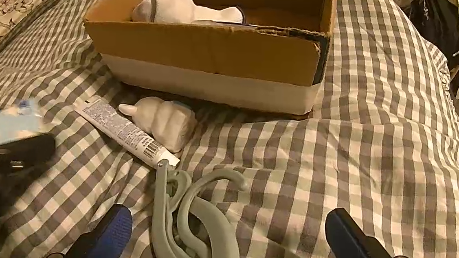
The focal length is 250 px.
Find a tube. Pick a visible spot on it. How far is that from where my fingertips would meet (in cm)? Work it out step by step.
Where the fingertips would meet: pixel (232, 206), depth ≈ 12.9 cm
Tube: pixel (126, 127), depth ≈ 21.4 cm
Forward = object depth - fingertip depth = 21.4 - 12.9 = 8.5 cm
Right of the fingertips ≈ -9.5 cm
Down from the fingertips ≈ -4.6 cm
Straight-line distance = √(forward² + right² + down²) = √(8.5² + (-9.5)² + (-4.6)²) = 13.6 cm
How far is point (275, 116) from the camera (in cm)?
21.9
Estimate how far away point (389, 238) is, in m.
0.127
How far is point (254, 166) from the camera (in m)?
0.184
